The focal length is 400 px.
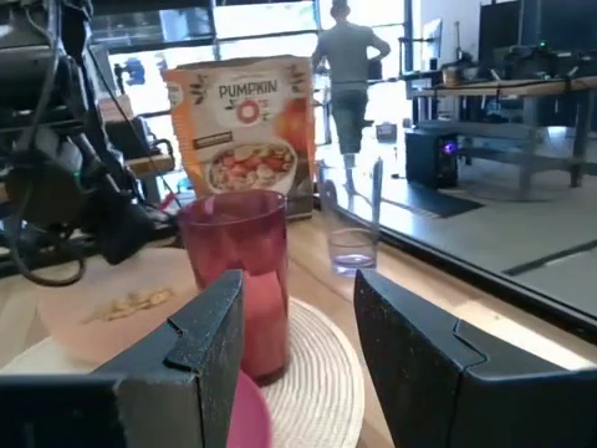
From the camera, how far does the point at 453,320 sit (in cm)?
7.9

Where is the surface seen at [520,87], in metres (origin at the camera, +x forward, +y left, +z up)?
(3.044, -1.618, 0.995)

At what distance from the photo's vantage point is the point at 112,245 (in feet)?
1.305

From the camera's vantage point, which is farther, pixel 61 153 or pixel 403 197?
pixel 403 197

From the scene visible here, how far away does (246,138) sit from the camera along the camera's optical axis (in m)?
0.679

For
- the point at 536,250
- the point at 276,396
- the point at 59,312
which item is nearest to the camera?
the point at 276,396

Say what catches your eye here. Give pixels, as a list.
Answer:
- person (345, 56)

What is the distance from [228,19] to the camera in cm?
445.3

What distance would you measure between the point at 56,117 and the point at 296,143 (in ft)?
1.384

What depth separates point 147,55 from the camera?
162.65 inches

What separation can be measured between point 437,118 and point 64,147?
4.385m

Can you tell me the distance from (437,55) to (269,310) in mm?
5005

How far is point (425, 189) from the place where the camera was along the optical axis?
3931mm

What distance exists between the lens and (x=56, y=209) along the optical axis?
0.346 metres

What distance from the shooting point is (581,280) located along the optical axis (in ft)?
7.082

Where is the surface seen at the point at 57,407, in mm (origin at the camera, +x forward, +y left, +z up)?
(33, 21, -16)

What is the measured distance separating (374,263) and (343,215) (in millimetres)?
84

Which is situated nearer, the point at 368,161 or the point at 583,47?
the point at 368,161
